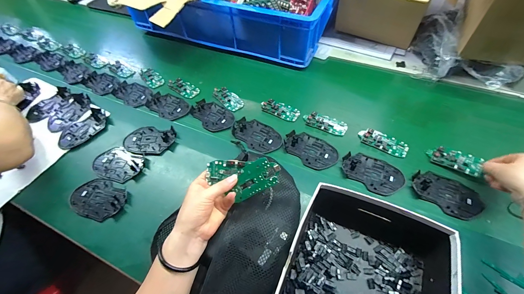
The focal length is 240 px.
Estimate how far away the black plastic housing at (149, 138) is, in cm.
54.0
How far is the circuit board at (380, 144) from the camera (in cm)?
51.4
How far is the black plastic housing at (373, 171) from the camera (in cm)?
47.4
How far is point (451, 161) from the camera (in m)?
0.46
